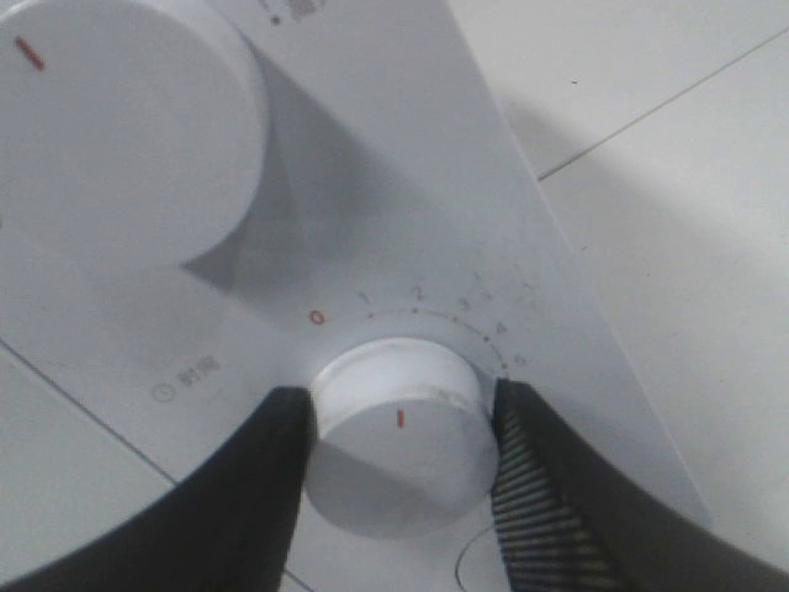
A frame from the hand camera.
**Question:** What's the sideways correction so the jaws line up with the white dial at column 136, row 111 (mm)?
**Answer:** That's 33 mm left.

